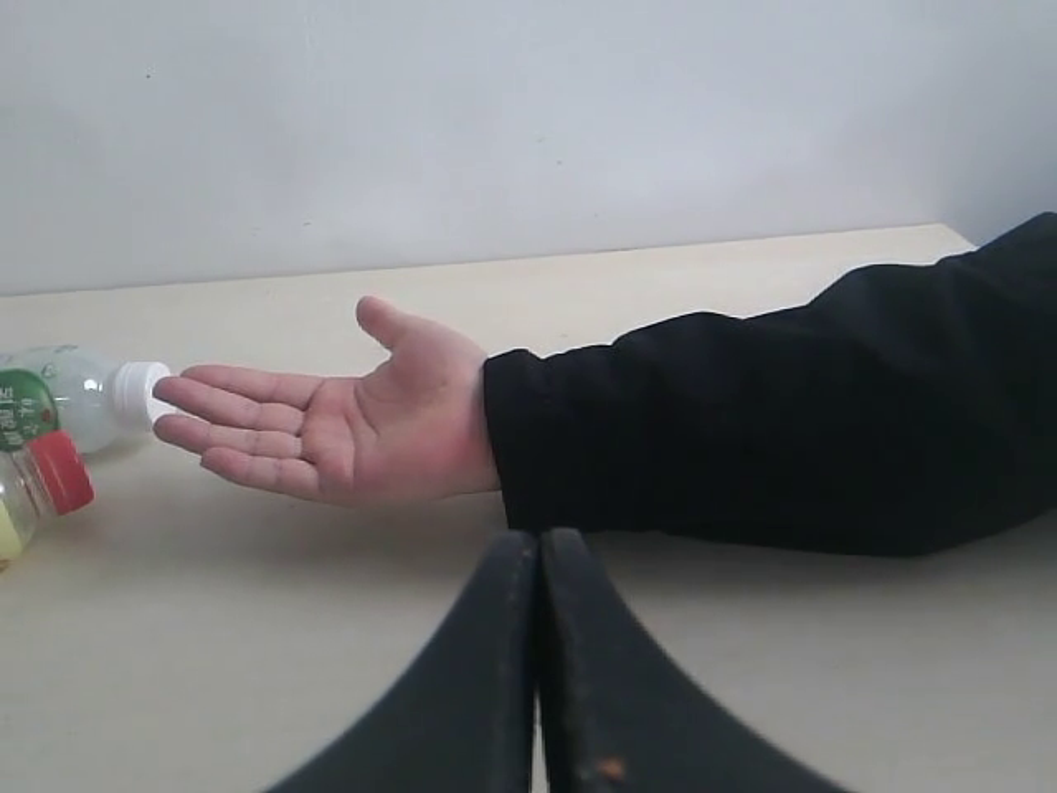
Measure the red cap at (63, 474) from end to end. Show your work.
True size ≈ 3.8 cm
Edges: (45, 435), (78, 507)
Size in the image = √((78 - 45)² + (507 - 435)²) = 79 px
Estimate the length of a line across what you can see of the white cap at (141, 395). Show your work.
True size ≈ 3.8 cm
Edges: (141, 362), (141, 430)
Size in the image = 430 - 362 = 68 px
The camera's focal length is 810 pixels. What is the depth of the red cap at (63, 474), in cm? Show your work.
Depth = focal length × true size / size in the image = 810 × 3.8 / 79 = 39.0 cm
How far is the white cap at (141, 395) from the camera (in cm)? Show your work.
Depth = focal length × true size / size in the image = 810 × 3.8 / 68 = 45.3 cm
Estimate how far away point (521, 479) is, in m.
0.345
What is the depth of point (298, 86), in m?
0.624
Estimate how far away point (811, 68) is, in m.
0.671
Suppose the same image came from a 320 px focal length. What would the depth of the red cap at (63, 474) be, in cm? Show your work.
Depth = focal length × true size / size in the image = 320 × 3.8 / 79 = 15.4 cm
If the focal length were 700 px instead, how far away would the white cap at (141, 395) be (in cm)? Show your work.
Depth = focal length × true size / size in the image = 700 × 3.8 / 68 = 39.1 cm
